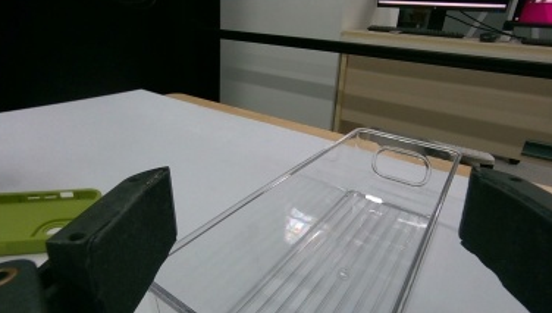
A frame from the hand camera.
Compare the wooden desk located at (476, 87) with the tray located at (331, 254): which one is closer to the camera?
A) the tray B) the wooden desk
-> A
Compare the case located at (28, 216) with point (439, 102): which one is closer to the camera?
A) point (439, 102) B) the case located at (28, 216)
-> B
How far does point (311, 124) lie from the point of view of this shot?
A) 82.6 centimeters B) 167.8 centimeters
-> B
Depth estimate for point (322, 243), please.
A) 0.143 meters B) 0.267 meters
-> B
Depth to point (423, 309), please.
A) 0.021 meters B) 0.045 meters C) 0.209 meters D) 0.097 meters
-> C
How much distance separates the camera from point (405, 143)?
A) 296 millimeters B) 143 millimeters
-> A
